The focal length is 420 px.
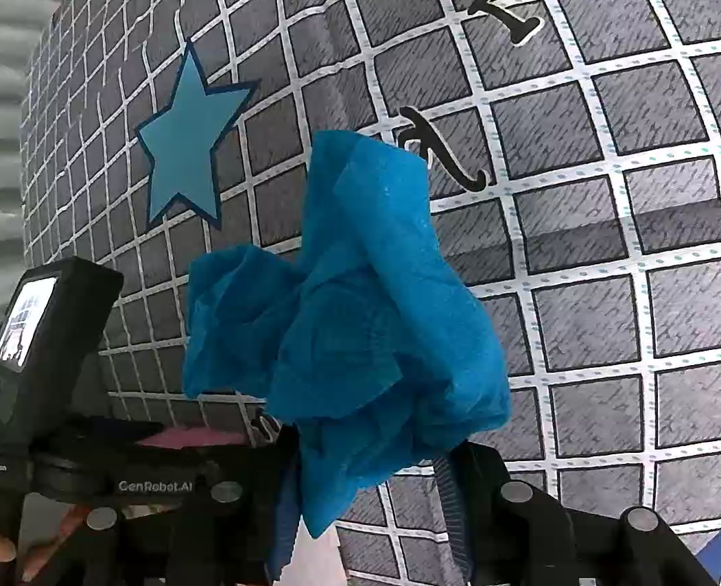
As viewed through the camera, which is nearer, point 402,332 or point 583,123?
point 402,332

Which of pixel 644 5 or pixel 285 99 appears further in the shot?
pixel 285 99

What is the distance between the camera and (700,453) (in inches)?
4.64

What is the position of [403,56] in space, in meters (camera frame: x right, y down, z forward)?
(0.018, -0.102, 0.162)

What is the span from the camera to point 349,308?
0.083 m

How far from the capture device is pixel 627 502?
13.5cm

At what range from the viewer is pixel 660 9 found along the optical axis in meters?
0.103

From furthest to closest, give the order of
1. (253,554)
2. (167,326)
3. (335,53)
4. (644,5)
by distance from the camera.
1. (167,326)
2. (335,53)
3. (644,5)
4. (253,554)

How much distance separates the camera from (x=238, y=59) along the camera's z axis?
0.211 metres

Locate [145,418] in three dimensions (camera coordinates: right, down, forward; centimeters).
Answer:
(-18.2, 10.4, 31.3)

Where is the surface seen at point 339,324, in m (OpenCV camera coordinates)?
(-0.004, 0.006, 0.083)

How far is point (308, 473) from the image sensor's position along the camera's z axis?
8.6 centimetres

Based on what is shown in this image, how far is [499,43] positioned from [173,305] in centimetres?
24.5

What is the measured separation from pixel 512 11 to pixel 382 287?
13.6 cm

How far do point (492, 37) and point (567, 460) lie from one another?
0.175 m

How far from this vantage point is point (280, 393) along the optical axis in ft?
0.274

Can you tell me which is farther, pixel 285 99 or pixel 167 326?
pixel 167 326

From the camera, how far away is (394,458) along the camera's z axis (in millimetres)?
86

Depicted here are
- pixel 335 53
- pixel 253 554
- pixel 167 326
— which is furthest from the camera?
pixel 167 326

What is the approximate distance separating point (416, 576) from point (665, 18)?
0.288m

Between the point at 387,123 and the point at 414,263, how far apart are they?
0.108m

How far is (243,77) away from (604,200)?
19.3 cm

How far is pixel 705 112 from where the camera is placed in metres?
0.103
